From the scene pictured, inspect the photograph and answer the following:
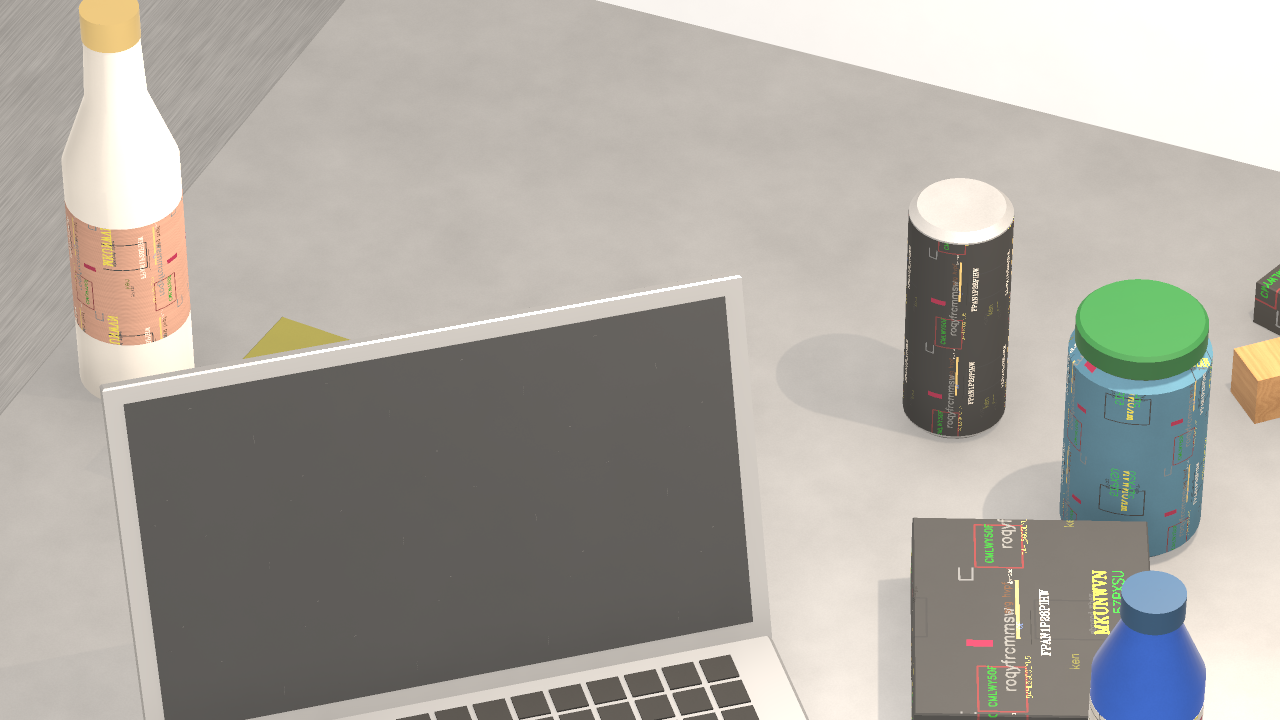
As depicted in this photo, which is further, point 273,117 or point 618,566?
point 273,117

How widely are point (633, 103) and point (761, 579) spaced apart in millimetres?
456

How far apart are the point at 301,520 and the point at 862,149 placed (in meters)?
0.540

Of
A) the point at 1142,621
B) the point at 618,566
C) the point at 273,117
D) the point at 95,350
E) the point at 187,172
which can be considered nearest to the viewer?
the point at 1142,621

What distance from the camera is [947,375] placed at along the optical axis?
9.415 feet

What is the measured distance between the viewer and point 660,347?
2695mm

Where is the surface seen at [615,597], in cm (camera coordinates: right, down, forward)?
(-1.2, 11.5, 273.5)

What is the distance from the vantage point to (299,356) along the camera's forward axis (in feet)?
8.689

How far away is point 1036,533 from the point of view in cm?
278.1

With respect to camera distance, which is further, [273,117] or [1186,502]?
[273,117]

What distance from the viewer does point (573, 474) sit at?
2706 millimetres

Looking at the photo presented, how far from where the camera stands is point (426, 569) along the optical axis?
8.869 ft

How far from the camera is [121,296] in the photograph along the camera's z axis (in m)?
2.880

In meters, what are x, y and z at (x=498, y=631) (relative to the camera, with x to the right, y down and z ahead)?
(-0.068, 0.131, 2.725)

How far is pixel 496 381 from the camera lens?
2679mm

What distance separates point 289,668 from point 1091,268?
54.9cm

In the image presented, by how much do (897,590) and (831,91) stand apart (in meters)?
0.422

